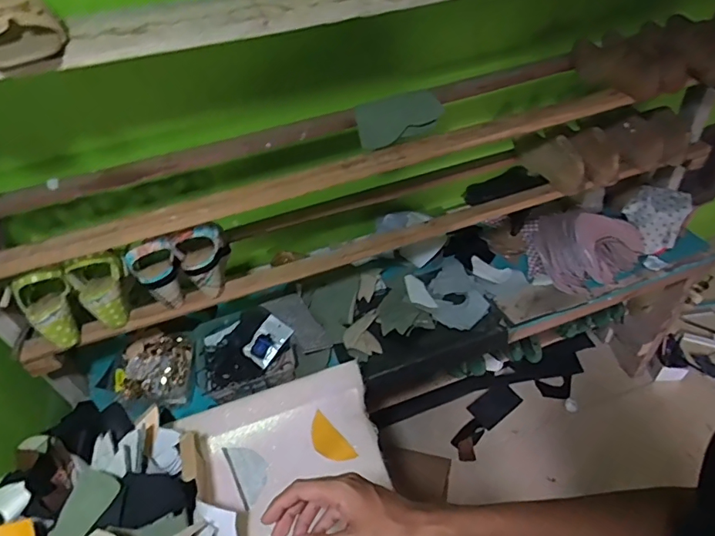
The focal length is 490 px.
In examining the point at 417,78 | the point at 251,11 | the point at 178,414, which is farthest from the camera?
the point at 417,78

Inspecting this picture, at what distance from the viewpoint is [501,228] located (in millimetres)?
1334

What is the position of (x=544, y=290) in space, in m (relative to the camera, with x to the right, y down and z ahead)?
(0.451, 0.055, 1.168)

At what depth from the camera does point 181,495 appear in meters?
0.718

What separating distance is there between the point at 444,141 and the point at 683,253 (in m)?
0.743

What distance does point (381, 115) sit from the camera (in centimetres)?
101.5

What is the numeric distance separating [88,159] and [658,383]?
70.04 inches

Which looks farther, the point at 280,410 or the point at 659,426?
the point at 659,426

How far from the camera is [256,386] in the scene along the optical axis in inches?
40.44

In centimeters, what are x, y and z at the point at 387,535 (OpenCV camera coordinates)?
(2.6, 22.9, 42.2)

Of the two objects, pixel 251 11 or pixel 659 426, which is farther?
pixel 659 426

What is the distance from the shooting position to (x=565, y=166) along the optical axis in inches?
39.82

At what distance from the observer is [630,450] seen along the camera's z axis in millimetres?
1485

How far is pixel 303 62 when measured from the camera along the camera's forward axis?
121.2 centimetres

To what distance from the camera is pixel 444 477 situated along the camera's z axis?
1.510 m

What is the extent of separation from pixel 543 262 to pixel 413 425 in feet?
2.589

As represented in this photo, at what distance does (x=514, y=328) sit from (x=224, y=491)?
2.273ft

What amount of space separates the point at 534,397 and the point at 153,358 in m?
1.220

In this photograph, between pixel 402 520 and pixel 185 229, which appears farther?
pixel 185 229

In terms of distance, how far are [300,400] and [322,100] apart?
81.8cm

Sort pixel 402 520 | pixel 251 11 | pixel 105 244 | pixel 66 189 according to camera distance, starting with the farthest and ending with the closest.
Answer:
pixel 66 189 → pixel 105 244 → pixel 251 11 → pixel 402 520

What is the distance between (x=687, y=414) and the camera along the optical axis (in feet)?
4.954

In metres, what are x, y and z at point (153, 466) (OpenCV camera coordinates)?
(-0.302, 0.295, 0.753)
